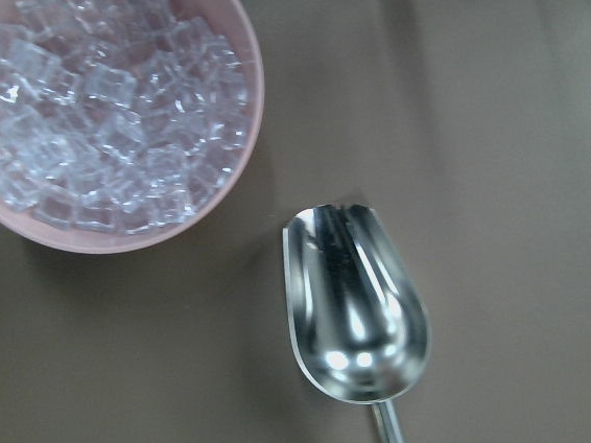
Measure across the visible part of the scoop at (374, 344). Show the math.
Physical span ≈ 10.1 cm
Endpoints: (295, 354), (428, 338)
Span in the image = √((428 - 295)² + (354 - 338)²) = 134 px
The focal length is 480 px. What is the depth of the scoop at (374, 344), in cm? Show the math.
Distance from the camera = focal length · physical span / span in the image = 480 · 10.1 / 134 = 36.2 cm
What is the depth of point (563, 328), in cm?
39.0
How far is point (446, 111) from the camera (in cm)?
38.9
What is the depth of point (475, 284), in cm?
38.9
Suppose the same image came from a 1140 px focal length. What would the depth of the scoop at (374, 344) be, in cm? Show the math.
Distance from the camera = focal length · physical span / span in the image = 1140 · 10.1 / 134 = 85.9 cm
